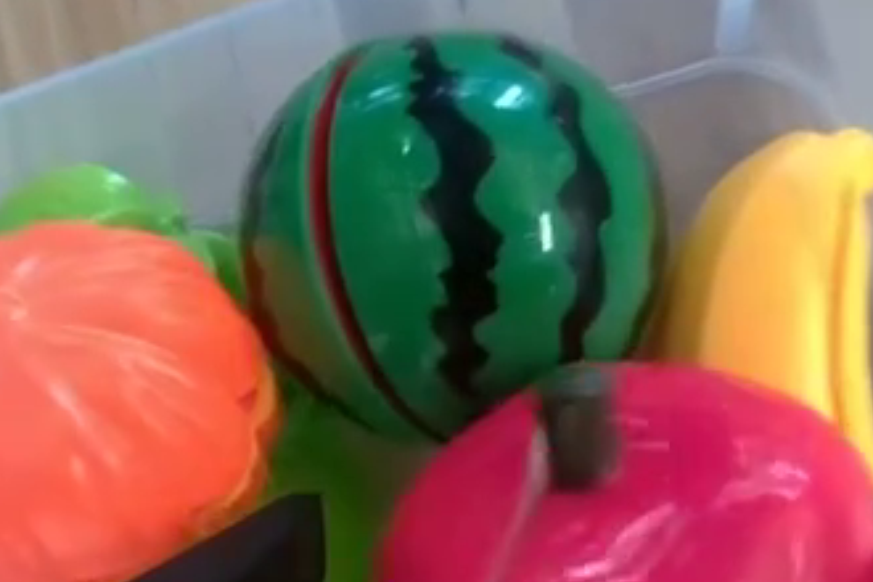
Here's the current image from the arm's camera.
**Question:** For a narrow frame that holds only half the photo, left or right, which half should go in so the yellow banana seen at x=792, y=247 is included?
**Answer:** right

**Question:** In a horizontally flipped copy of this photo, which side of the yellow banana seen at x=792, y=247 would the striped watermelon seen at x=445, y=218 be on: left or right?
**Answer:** right

